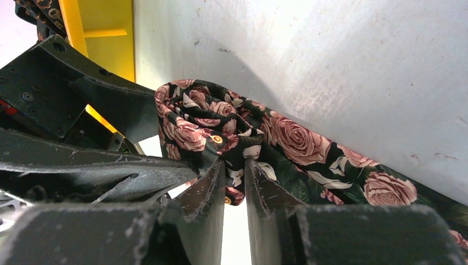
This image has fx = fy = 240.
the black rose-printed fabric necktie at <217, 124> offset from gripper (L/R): left by 1 centimeter
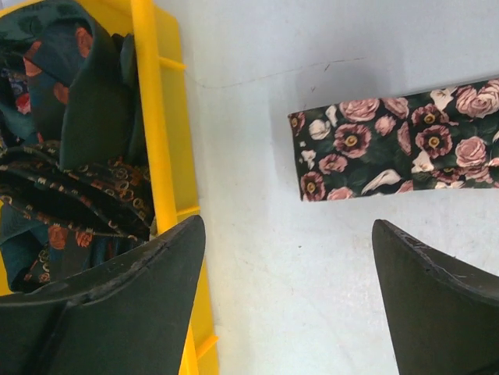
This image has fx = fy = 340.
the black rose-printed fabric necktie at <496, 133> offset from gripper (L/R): right by 14 centimeters
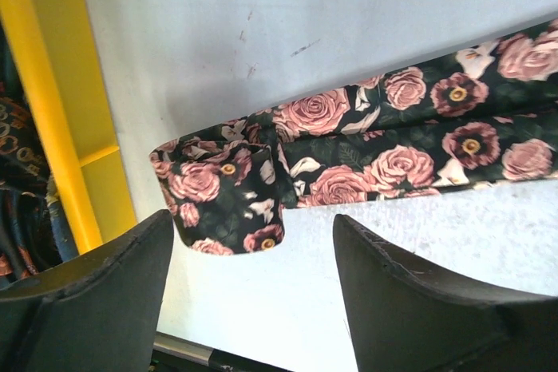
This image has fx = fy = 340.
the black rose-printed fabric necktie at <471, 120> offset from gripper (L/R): right by 11 centimeters
